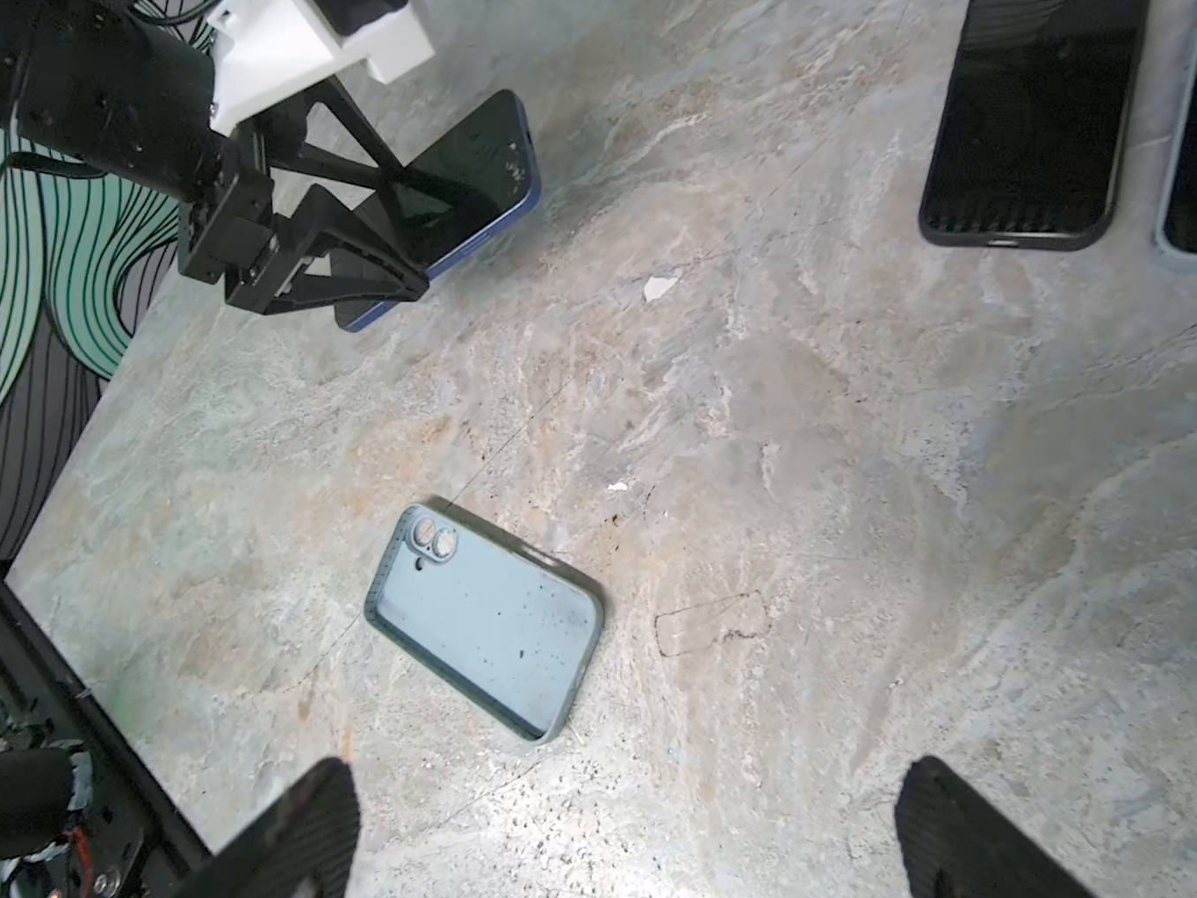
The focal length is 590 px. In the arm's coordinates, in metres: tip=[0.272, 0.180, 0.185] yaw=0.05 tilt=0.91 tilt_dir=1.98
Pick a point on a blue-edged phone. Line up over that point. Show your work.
Blue-edged phone: pixel (479, 159)
Going straight down, the gripper lands at: (794, 734)
Gap right in the image ≈ -0.116 m
Gap up in the image ≈ 0.255 m
Image right, in the arm's axes = (cos(yaw), sin(yaw)) = (cos(0.05), sin(0.05)) = (0.999, 0.050)
Image up, in the arm's axes = (-sin(yaw), cos(yaw)) = (-0.050, 0.999)
Move = gap right × image right + gap up × image up = -0.116 × (0.999, 0.050) + 0.255 × (-0.050, 0.999) = (-0.129, 0.249) m
New position = tip + move = (0.272, 0.180) + (-0.129, 0.249) = (0.143, 0.429) m
Length of the move = √((-0.129)² + 0.249²) = 0.280 m
Already lined up (within 0.02 m)? 0.280 ≥ 0.02, so no
